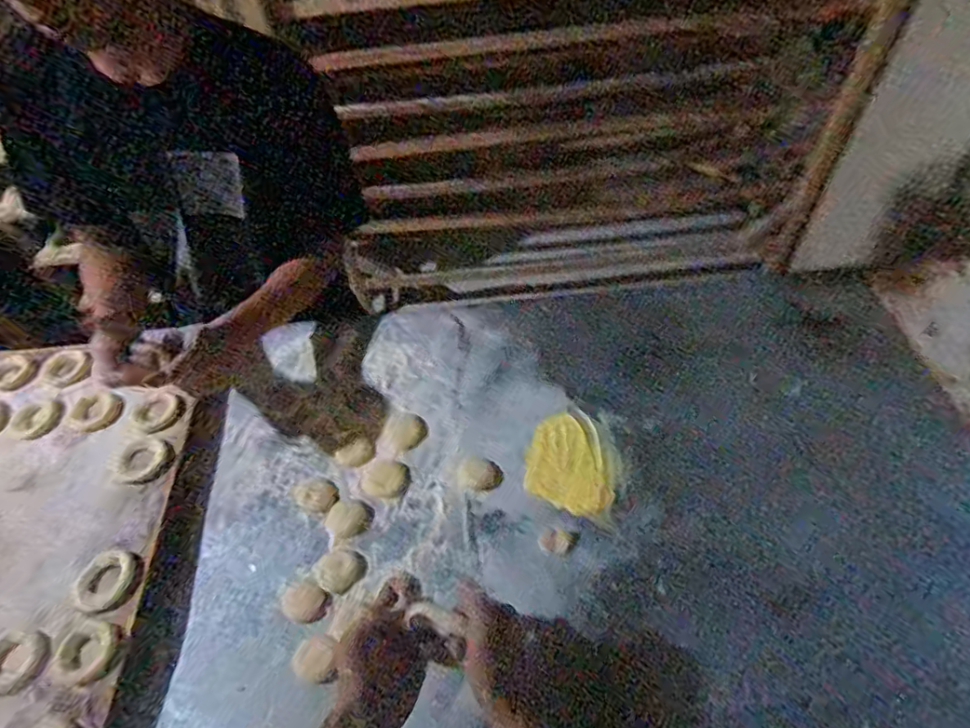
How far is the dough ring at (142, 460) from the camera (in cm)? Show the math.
Edge pixels: (115, 478), (176, 453)
Real size ~ 8.9 cm
Apparent size = sqrt((176 - 115)**2 + (478 - 453)**2) = 66 px
Focal length ~ 560 px
Distance = focal length * real size / apparent size = 560 * 8.9 / 66 = 75.5 cm
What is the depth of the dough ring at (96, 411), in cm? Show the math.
Edge pixels: (67, 419), (124, 402)
Real size ~ 8.4 cm
Apparent size = sqrt((124 - 67)**2 + (419 - 402)**2) = 59 px
Distance = focal length * real size / apparent size = 560 * 8.4 / 59 = 79.7 cm
